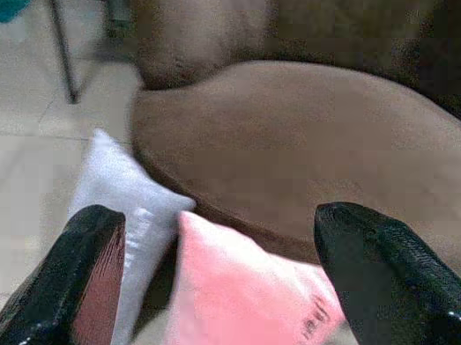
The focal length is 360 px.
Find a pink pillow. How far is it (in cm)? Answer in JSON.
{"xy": [253, 311], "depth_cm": 47.7}
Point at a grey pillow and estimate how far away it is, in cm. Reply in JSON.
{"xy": [115, 181], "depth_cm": 58.4}
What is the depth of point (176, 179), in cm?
56.9
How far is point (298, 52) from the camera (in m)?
0.835
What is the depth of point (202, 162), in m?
0.564
